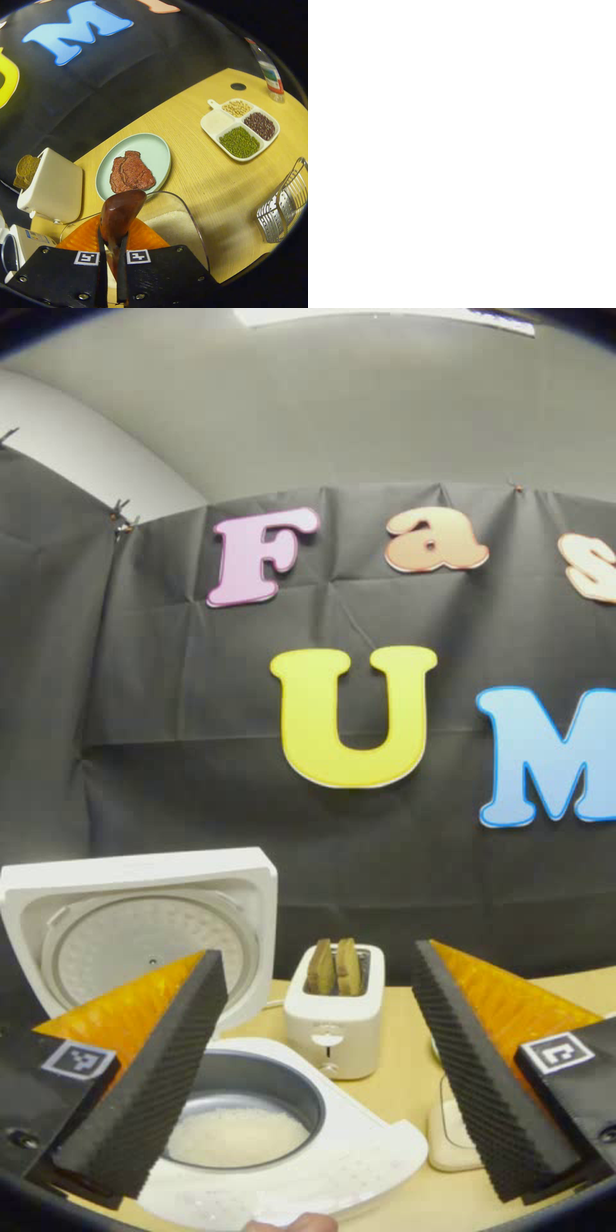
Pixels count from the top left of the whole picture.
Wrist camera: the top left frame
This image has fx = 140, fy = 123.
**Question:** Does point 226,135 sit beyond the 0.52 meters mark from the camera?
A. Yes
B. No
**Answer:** B.

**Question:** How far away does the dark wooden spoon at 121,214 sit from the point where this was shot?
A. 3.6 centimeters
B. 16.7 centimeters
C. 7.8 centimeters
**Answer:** C.

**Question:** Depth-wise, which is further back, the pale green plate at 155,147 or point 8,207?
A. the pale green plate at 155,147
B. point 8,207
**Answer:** B.

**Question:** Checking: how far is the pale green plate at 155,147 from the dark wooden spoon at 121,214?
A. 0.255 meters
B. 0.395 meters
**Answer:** A.

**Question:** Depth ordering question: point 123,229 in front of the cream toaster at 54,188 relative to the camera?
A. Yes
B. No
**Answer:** A.

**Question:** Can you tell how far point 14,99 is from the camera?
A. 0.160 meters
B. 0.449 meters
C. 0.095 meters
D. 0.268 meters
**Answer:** D.

